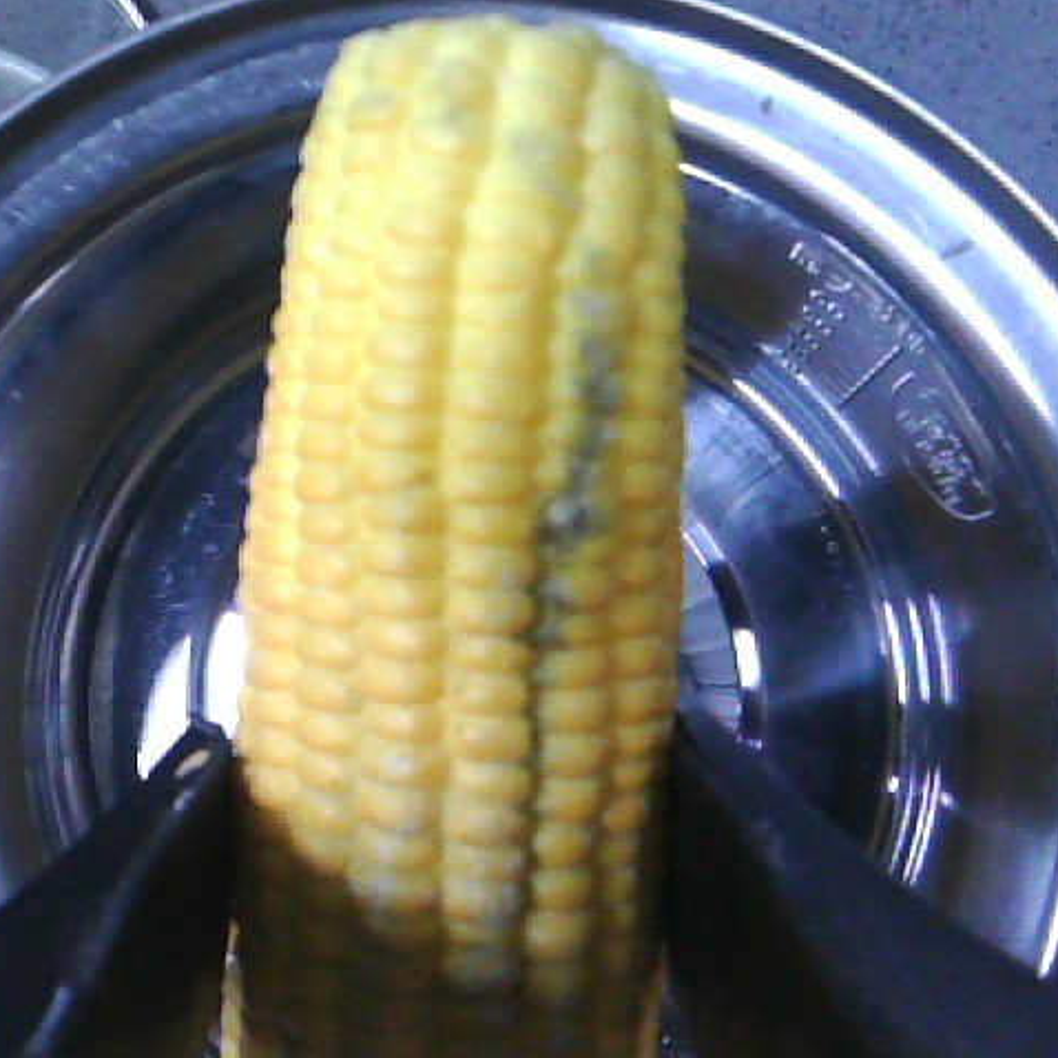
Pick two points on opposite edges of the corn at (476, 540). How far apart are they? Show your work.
Physical size ~ 4.1 cm
Edge pixels: (249, 533), (678, 547)
Size in pixels = sqrt((678 - 249)**2 + (547 - 533)**2) = 429 px
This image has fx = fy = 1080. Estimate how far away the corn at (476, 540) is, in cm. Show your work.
Depth = focal length * physical size / size in pixels = 1080 * 4.1 / 429 = 10.3 cm
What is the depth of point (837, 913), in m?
0.08
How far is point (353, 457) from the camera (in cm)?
9.8
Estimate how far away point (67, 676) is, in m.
0.22
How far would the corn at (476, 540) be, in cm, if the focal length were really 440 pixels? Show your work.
Depth = focal length * physical size / size in pixels = 440 * 4.1 / 429 = 4.2 cm
